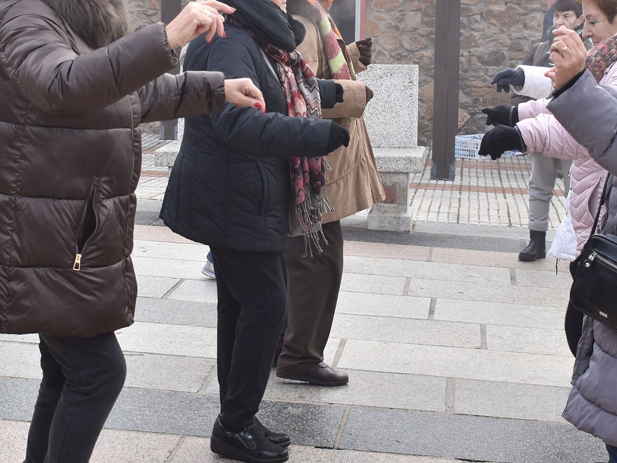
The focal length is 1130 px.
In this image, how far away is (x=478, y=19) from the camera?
14196 millimetres

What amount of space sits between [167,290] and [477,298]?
5.62 ft

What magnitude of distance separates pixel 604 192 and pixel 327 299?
6.40 ft

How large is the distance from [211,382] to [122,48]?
7.76 ft

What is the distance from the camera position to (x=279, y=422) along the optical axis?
4190mm

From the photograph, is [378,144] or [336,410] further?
[378,144]

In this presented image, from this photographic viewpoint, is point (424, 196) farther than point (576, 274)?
Yes

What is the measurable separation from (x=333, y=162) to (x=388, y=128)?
3.71 metres

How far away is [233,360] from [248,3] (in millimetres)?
1165

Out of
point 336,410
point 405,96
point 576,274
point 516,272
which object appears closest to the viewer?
point 576,274

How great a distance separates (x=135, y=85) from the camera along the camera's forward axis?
2.50m

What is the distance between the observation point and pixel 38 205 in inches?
105

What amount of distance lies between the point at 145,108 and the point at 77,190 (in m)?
0.33

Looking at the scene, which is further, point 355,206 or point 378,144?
point 378,144

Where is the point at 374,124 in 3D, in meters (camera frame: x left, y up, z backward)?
(-0.50, 0.81, -8.45)

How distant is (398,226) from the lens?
324 inches

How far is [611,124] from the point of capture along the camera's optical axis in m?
2.33

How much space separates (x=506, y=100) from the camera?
538 inches

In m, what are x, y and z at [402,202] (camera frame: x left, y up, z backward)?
(-0.68, 0.21, -8.21)

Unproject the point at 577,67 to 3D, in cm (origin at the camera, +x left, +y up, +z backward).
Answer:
(-56, 34, -234)

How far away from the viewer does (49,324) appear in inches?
106

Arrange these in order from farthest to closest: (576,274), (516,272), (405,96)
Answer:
1. (405,96)
2. (516,272)
3. (576,274)

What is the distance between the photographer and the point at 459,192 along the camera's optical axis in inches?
437
